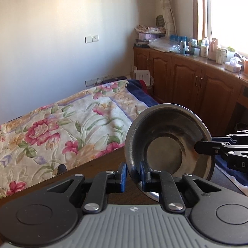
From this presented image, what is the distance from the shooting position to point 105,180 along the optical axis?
3.39 inches

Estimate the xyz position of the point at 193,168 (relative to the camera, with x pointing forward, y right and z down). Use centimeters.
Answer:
(18.0, 10.0, 6.4)

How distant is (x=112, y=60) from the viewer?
1.813m

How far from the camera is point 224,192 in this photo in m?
0.058

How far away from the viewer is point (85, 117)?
2.861ft

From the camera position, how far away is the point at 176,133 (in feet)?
0.652

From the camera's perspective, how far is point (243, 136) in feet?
0.506

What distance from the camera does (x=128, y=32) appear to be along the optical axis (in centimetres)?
166.0

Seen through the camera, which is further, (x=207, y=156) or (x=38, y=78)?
(x=38, y=78)

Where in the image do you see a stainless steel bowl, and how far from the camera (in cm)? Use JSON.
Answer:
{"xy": [164, 147], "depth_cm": 20.0}

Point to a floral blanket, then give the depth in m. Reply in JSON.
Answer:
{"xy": [57, 124], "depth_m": 0.846}

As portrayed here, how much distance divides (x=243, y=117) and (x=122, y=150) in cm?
116.9

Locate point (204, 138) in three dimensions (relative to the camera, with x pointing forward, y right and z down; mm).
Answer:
(175, 112, 19)

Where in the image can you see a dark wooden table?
[95,171]

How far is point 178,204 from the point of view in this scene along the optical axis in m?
0.055

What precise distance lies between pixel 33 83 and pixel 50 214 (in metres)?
1.892

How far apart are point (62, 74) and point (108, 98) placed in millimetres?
987

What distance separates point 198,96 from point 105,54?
1.281 meters

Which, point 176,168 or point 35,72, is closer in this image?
point 176,168

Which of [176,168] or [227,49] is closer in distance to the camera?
[176,168]
